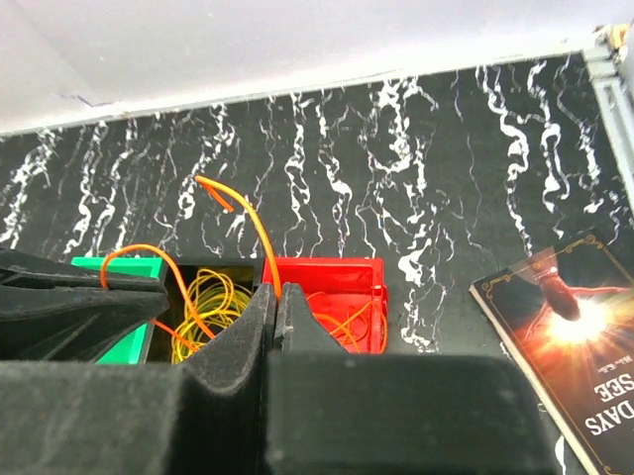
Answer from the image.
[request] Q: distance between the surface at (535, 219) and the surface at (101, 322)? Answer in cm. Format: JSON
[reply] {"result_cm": 45.3}
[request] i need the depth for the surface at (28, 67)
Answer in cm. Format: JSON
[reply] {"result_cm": 65.1}
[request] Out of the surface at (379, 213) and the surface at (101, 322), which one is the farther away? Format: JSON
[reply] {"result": "surface at (379, 213)"}
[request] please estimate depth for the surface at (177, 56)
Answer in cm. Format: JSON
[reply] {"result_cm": 62.7}
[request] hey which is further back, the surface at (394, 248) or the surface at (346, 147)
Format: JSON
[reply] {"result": "surface at (346, 147)"}
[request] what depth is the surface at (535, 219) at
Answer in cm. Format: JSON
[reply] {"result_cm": 48.6}
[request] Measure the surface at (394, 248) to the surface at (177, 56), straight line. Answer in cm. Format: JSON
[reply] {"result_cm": 42.6}
